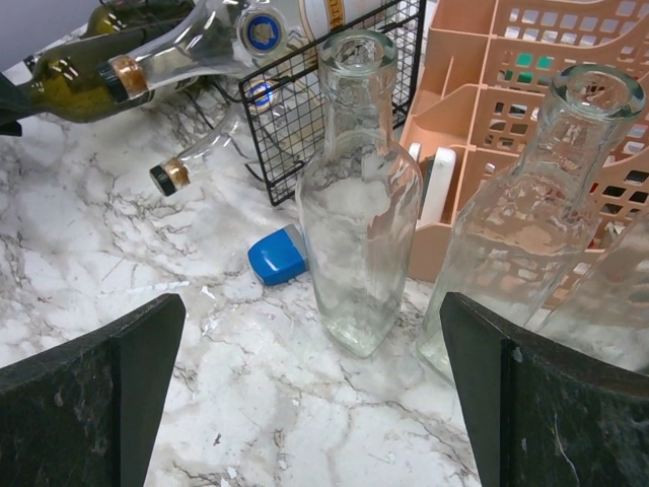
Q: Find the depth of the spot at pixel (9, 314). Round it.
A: 0.40m.
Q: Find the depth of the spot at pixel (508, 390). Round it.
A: 0.10m.
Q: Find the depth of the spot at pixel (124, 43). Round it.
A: 0.45m.
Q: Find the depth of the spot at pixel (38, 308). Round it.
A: 0.41m.
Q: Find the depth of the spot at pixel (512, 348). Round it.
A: 0.09m.
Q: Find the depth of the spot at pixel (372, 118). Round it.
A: 0.18m.
